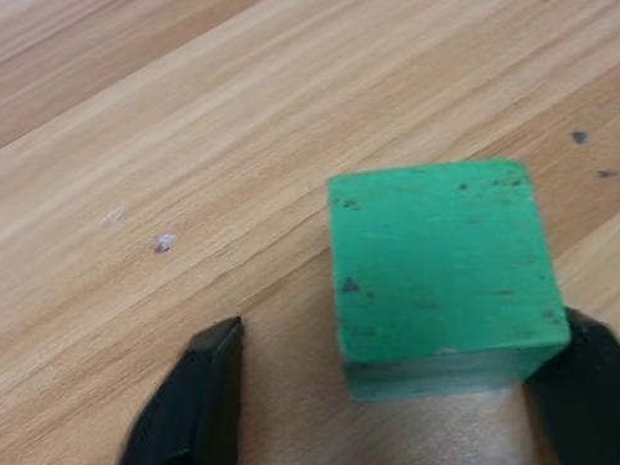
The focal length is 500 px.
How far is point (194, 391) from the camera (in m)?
0.09
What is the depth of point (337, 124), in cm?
15.5
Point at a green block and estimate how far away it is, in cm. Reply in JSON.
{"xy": [448, 302], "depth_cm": 8.7}
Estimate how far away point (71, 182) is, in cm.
15.7
